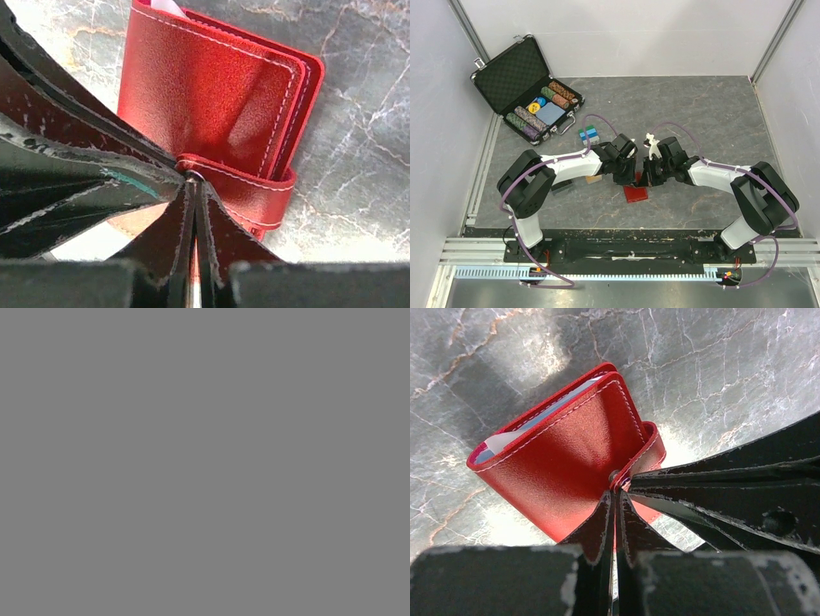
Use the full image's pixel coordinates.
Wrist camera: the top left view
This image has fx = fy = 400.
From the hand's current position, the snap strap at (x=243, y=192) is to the right.
